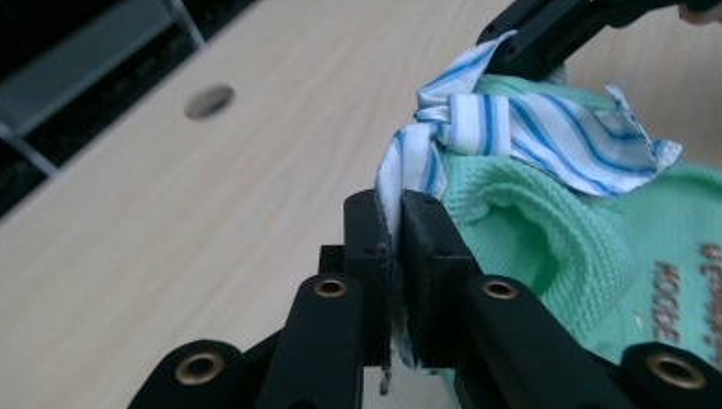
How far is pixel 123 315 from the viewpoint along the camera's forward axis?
24.6 cm

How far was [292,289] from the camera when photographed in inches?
9.06

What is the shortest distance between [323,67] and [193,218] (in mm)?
175

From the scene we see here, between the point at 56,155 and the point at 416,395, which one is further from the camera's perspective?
the point at 56,155

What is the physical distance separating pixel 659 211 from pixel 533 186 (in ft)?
0.450

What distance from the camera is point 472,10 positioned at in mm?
362

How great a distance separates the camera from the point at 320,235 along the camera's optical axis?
249 millimetres

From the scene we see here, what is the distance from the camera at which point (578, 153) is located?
11.2 centimetres

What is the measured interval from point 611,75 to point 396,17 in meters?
0.197

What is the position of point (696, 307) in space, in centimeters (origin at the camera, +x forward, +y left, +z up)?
(17.3, -14.3, -4.4)

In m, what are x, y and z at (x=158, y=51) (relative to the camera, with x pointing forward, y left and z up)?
(1.926, 0.986, 0.746)

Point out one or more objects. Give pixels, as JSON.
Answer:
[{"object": "striped tie", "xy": [403, 168]}]

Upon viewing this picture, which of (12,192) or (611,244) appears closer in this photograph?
(611,244)

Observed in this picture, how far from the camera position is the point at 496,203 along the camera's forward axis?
0.114 metres

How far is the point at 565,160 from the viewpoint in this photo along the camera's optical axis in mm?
112

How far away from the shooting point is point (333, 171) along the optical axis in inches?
11.03

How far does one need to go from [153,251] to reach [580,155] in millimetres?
263

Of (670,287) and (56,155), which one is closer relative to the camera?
(670,287)
